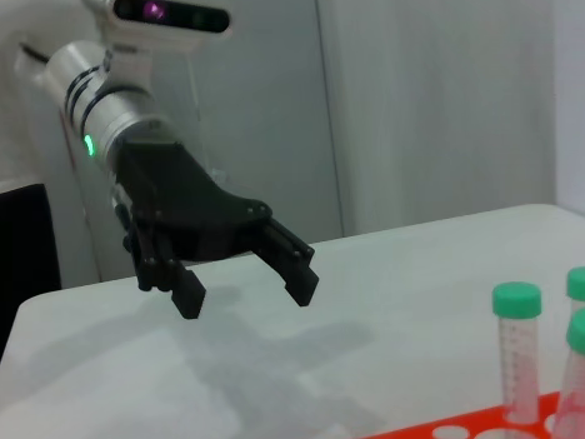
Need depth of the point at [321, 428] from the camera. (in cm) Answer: 55.5 cm
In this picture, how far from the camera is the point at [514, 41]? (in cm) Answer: 114.7 cm
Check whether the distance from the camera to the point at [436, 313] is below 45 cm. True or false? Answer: false
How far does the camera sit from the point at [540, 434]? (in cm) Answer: 40.8 cm
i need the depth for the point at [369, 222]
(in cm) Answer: 196.9 cm
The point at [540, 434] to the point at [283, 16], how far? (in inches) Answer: 73.3 in
